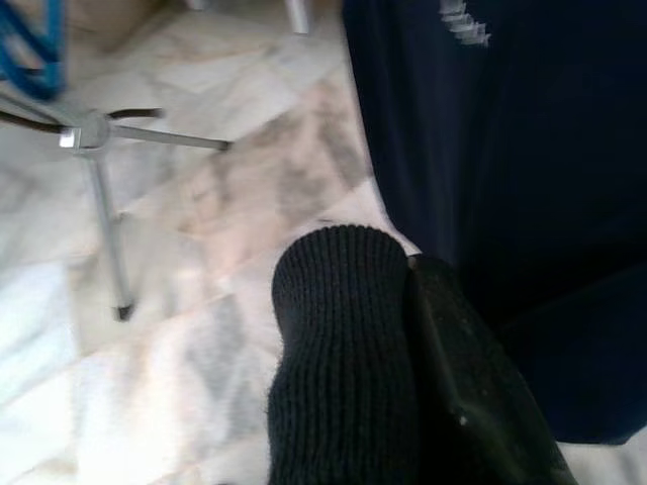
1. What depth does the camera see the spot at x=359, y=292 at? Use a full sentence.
In camera coordinates, the spot at x=359, y=292 has a depth of 6.4 centimeters.
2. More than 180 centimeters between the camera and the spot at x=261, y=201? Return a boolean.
false
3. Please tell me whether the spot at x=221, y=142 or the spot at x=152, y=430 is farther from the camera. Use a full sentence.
Given the spot at x=221, y=142 and the spot at x=152, y=430, the farther one from the lens is the spot at x=221, y=142.
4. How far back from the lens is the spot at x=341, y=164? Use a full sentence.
The camera is separated from the spot at x=341, y=164 by 93.1 centimeters.
